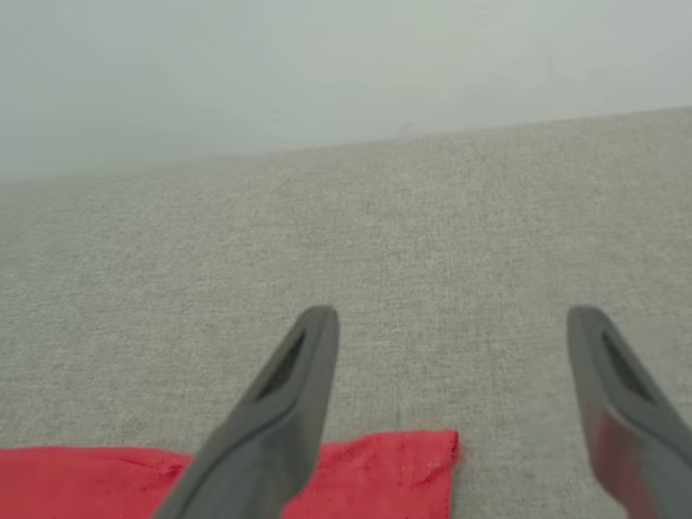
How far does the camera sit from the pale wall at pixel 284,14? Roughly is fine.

The depth is 543 millimeters.

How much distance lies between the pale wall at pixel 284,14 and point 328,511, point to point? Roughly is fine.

About 468 millimeters, straight-line.

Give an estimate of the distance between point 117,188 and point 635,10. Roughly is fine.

Looks like 451 millimeters.

